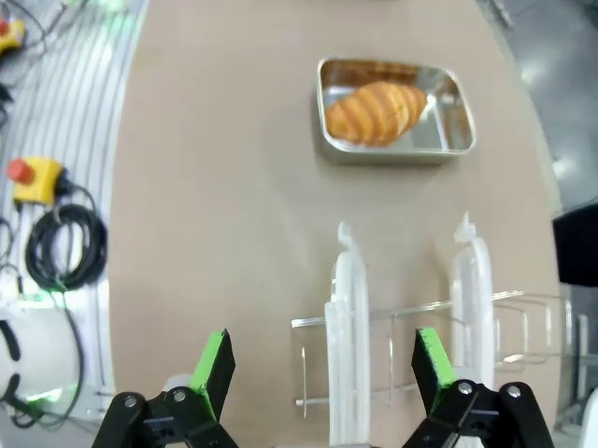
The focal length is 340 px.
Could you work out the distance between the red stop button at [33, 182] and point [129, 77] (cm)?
24.0 centimeters
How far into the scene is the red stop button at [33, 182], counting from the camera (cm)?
42.4 centimeters
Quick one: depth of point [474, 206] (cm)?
39.5 centimeters
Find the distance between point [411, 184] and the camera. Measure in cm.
39.2 centimeters
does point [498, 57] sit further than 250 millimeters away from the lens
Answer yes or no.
yes
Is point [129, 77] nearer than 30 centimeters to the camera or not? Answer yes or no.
no
